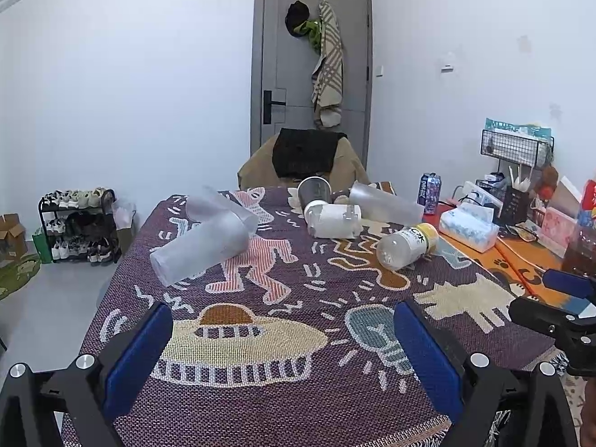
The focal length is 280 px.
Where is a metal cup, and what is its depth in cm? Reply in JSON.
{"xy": [314, 190], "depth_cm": 66.2}
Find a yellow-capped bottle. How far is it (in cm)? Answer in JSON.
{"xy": [406, 244], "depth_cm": 43.8}
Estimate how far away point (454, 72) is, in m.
1.037
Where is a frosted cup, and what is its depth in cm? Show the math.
Location: (200, 248)
Endpoints: (190, 230), (209, 267)
Span in the image = √((209 - 190)² + (267 - 230)²) = 42 px
Real span ≈ 6.8 cm
Depth = focal length · real span / span in the image = 280 · 6.8 / 42 = 45.3 cm
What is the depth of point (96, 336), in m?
0.258
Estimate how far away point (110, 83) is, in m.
1.502
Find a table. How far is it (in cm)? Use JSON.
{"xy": [236, 392], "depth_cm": 24.1}
